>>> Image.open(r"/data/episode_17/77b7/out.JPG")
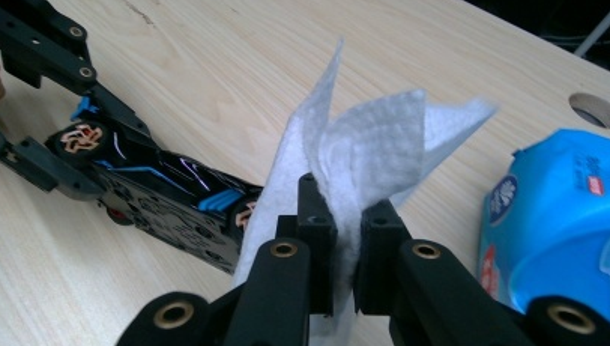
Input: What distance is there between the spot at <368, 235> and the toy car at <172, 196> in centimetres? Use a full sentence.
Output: Measured in 3D, the distance from the spot at <368, 235> to the toy car at <172, 196> is 9.4 cm.
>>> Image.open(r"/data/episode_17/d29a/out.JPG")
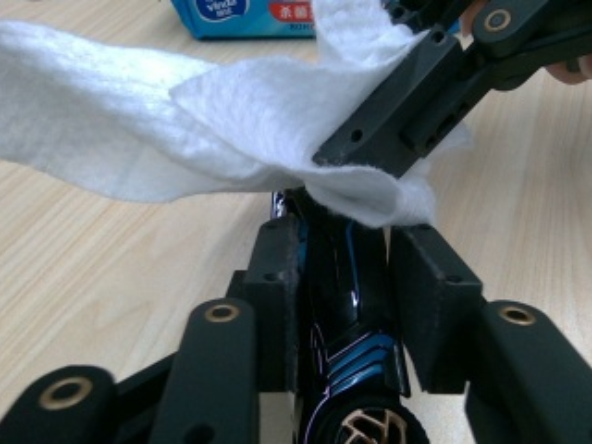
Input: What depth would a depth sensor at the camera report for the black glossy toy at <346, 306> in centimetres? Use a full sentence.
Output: The black glossy toy at <346, 306> is at a depth of 9.0 cm.
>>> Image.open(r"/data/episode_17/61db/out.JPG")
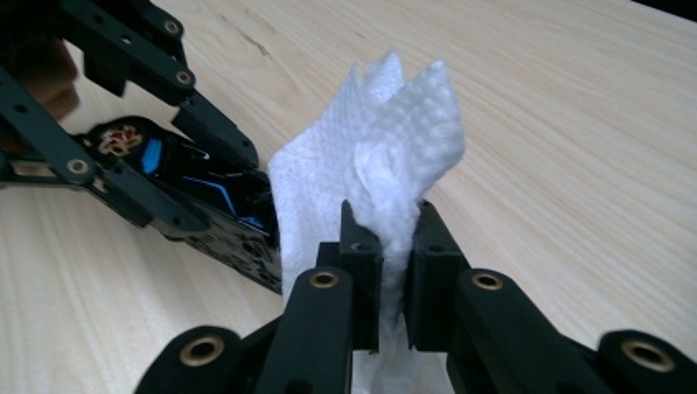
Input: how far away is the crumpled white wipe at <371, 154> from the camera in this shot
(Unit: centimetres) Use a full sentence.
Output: From where the picture was taken, the crumpled white wipe at <371, 154> is about 9.6 cm away.
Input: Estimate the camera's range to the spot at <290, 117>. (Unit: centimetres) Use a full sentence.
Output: The spot at <290, 117> is at a depth of 25.1 cm.
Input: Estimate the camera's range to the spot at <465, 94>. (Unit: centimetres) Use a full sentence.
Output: From the viewpoint of this photo, the spot at <465, 94> is 26.5 cm away.
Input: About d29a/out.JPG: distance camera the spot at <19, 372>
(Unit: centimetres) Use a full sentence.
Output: The spot at <19, 372> lies at roughly 15.8 cm from the camera.
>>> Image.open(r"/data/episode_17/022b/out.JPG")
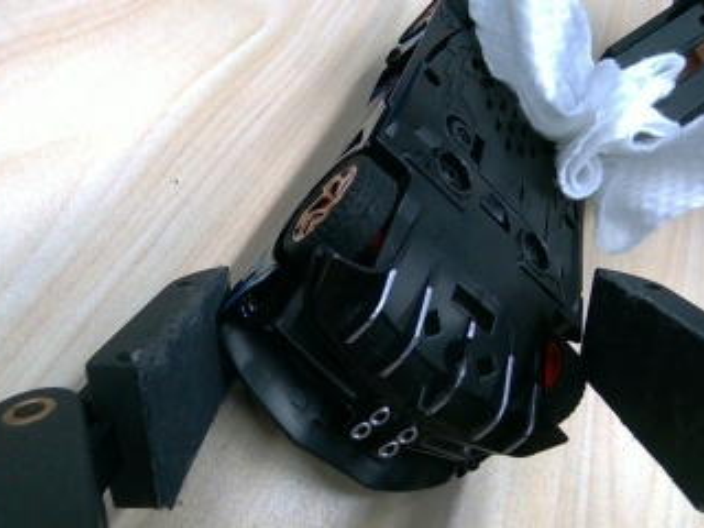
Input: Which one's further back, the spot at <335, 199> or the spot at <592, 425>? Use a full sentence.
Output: Comparing the spot at <335, 199> with the spot at <592, 425>, the object at greater depth is the spot at <592, 425>.
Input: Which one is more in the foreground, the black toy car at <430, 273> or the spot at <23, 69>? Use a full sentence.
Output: Of the black toy car at <430, 273> and the spot at <23, 69>, nearest the camera position is the black toy car at <430, 273>.
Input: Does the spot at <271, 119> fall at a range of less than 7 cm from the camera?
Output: nope
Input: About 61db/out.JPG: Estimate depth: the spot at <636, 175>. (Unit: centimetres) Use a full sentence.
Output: The picture puts the spot at <636, 175> at a depth of 21.5 cm.
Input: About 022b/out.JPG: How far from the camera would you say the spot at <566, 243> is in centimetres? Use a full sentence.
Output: The distance between the lens and the spot at <566, 243> is 10.0 cm.
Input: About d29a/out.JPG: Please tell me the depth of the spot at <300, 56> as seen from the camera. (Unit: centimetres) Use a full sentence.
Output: The z-distance from the camera to the spot at <300, 56> is 27.2 cm.
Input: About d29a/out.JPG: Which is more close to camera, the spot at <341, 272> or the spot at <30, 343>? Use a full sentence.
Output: Looking at the spot at <341, 272> and the spot at <30, 343>, the camera sits closer to the spot at <341, 272>.
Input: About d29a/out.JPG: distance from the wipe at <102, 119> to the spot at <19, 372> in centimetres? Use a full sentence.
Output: Going straight from the wipe at <102, 119> to the spot at <19, 372> covers 12.0 cm.
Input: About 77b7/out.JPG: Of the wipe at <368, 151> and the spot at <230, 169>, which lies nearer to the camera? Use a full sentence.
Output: Comparing the wipe at <368, 151> with the spot at <230, 169>, the nearer to the camera is the wipe at <368, 151>.
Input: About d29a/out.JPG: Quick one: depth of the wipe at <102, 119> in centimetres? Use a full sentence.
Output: The wipe at <102, 119> has a depth from the camera of 9.7 cm.
